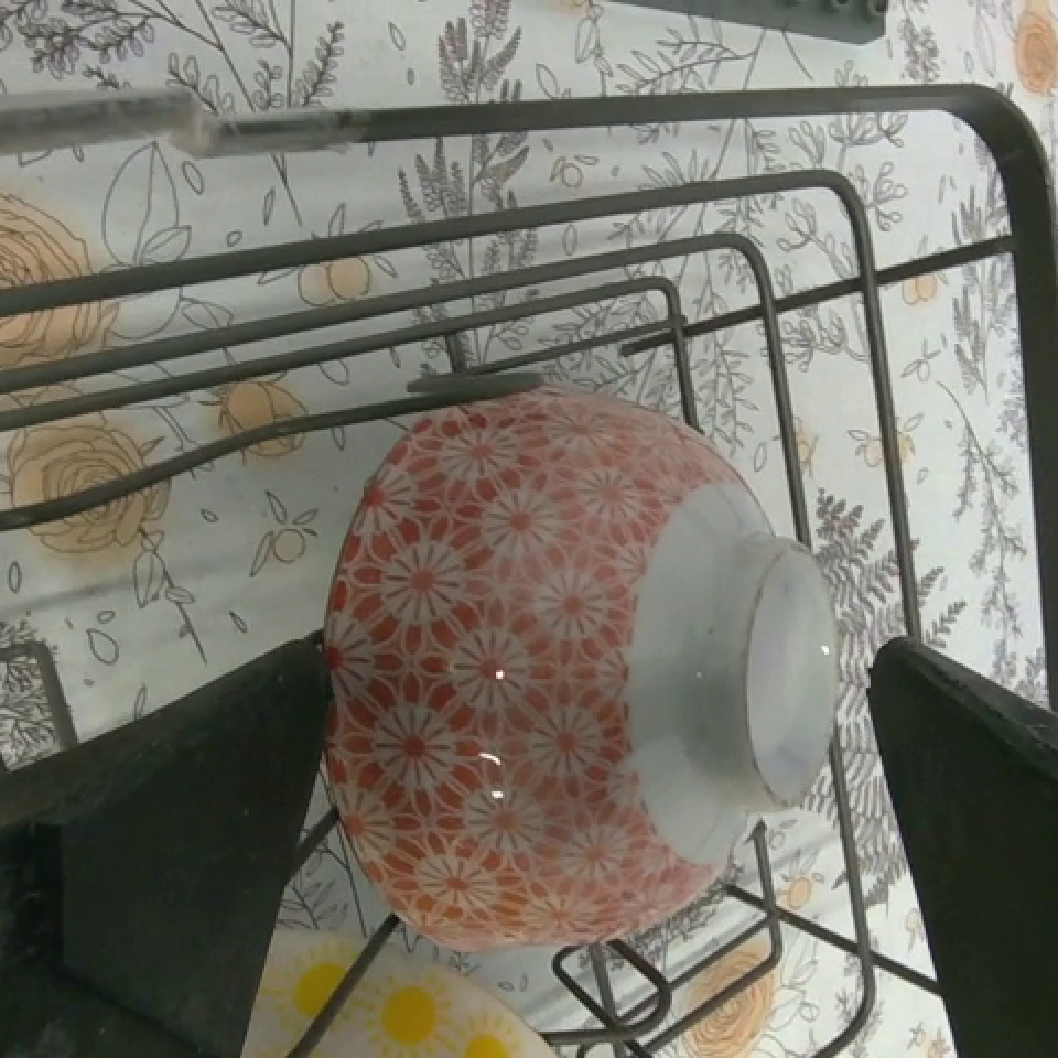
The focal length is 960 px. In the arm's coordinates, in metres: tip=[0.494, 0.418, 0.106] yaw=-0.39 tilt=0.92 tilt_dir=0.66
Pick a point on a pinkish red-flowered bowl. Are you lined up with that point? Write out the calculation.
Pinkish red-flowered bowl: pixel (563, 664)
Where the gripper would land if lowered vertically: (596, 656)
Offset right in the picture ≈ -0.006 m
Offset up in the picture ≈ 0.000 m
Picture right, in the arm's axes = (cos(yaw), sin(yaw)) = (cos(-0.39), sin(-0.39)) = (0.925, -0.380)
Picture up, in the arm's axes = (-sin(yaw), cos(yaw)) = (0.380, 0.925)
Move = offset right × picture right + offset up × picture up = -0.006 × (0.925, -0.380) + 0.000 × (0.380, 0.925) = (-0.006, 0.002) m
Target = tip + move = (0.494, 0.418) + (-0.006, 0.002) = (0.488, 0.420) m
Length of the move = √((-0.006)² + 0.002²) = 0.006 m
Lined up (within 0.02 m)? 0.006 < 0.02, so yes
